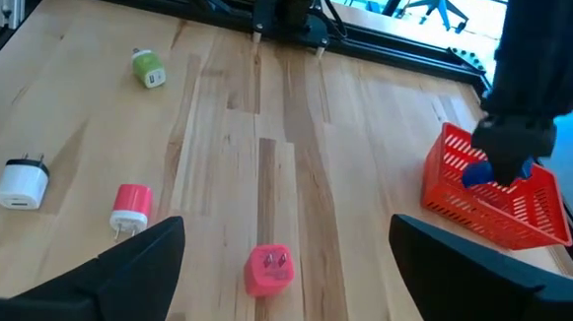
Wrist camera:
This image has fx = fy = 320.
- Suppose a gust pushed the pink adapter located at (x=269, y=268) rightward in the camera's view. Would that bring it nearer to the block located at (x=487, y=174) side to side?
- Yes.
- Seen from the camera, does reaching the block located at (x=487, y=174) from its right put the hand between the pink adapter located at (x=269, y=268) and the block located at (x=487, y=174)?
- No.
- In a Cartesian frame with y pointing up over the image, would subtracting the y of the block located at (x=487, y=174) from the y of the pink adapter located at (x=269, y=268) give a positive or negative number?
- Negative.
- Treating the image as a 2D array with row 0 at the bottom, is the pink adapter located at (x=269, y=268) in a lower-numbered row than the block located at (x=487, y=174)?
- Yes.
